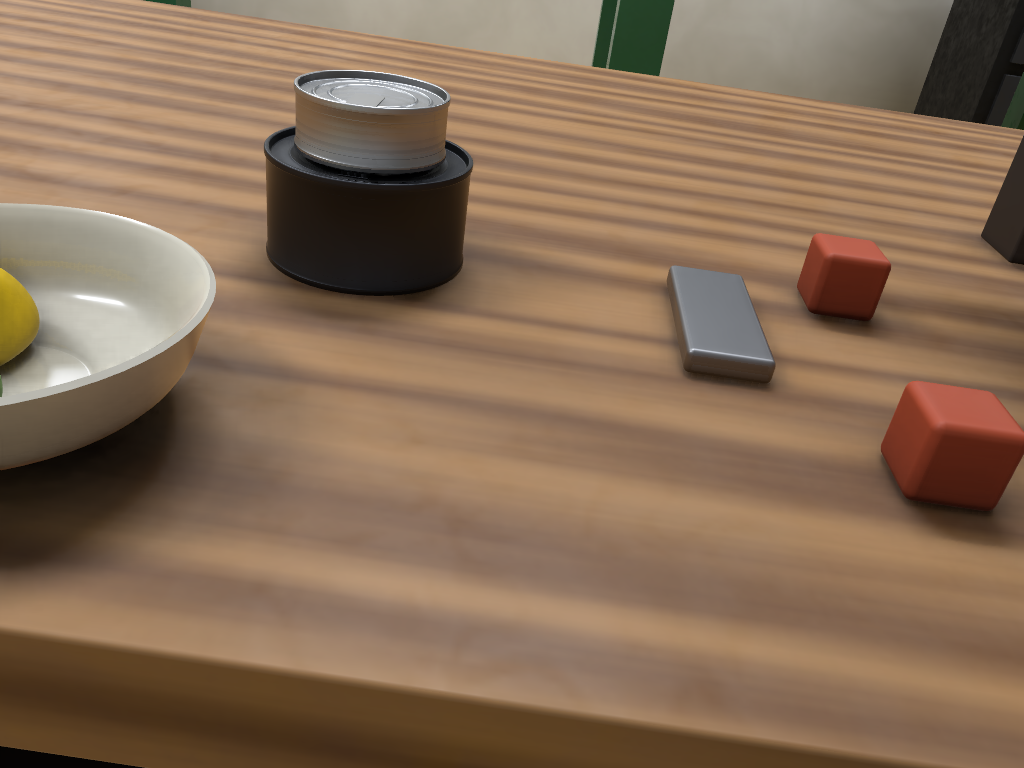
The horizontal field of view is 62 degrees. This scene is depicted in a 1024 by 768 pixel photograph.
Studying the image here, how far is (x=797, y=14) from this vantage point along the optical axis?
466.7cm

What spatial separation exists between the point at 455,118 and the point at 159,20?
412mm

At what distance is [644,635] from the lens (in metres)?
0.245

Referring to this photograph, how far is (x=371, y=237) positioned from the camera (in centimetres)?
39.4

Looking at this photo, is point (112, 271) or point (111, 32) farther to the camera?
point (111, 32)

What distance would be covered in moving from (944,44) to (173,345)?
479.5 cm

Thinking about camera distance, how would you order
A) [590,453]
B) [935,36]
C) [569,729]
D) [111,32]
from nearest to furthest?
[569,729] → [590,453] → [111,32] → [935,36]

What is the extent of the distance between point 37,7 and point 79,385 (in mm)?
841

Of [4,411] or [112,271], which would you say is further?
[112,271]

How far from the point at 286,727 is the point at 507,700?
2.40 inches

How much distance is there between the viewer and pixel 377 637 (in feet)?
0.761

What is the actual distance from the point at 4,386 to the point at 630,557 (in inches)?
8.72

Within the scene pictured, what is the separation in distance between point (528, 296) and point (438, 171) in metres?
0.075

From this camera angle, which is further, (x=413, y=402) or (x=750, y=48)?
(x=750, y=48)

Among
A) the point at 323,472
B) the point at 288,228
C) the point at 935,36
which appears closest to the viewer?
the point at 323,472

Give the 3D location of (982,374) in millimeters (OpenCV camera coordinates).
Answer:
(230, -5, 420)

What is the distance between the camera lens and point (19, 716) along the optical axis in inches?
9.30

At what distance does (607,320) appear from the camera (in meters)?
0.419

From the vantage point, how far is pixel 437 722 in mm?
224

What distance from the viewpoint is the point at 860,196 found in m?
0.664

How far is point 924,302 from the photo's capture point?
1.613 feet

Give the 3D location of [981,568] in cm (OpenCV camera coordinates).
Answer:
(15.9, 6.2, 29.0)

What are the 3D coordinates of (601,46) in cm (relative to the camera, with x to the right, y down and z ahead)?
(34.0, -128.4, 326.4)
